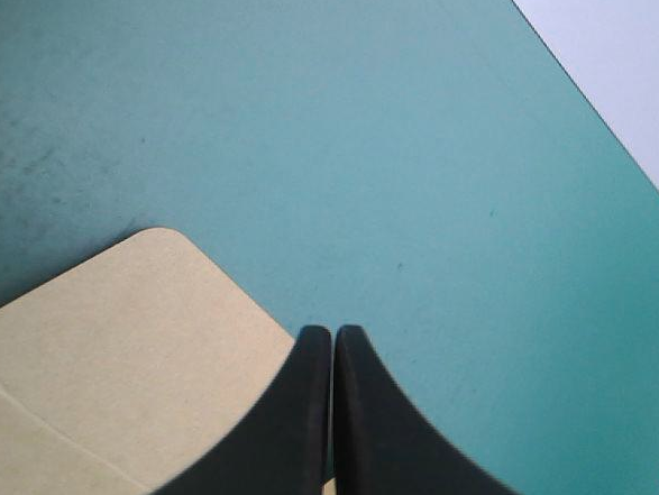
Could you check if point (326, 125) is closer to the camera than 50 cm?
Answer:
Yes.
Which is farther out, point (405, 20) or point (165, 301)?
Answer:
Point (405, 20).
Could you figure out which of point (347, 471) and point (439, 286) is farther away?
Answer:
Point (439, 286).
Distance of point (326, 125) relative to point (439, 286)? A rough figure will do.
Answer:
13 cm.
